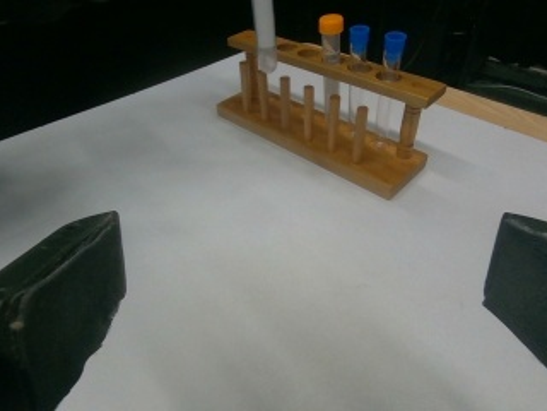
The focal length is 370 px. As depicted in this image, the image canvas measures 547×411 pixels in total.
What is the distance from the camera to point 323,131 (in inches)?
15.54

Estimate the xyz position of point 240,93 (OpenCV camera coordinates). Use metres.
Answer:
(-0.043, -0.143, 0.473)

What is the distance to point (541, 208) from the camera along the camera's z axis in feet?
1.053

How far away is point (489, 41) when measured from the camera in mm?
1720

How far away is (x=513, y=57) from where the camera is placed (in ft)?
6.209

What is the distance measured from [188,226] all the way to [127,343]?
10.9 cm

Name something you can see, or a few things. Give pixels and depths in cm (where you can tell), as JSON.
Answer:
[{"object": "held tube", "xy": [264, 35]}, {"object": "orange cap", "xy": [330, 26], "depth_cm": 32.6}]

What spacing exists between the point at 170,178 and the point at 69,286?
313 millimetres

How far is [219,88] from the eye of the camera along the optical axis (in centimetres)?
51.6

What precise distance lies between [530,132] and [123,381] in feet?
1.611

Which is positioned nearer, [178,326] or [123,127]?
[178,326]

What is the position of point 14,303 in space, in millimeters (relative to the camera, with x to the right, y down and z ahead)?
(-39, 15, 54)

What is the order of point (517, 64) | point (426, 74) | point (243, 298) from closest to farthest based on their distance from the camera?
1. point (243, 298)
2. point (426, 74)
3. point (517, 64)

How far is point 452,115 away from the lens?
43.7 centimetres

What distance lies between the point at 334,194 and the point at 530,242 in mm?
269

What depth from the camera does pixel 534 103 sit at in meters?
1.677

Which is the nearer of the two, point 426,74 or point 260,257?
point 260,257

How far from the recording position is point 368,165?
350 mm
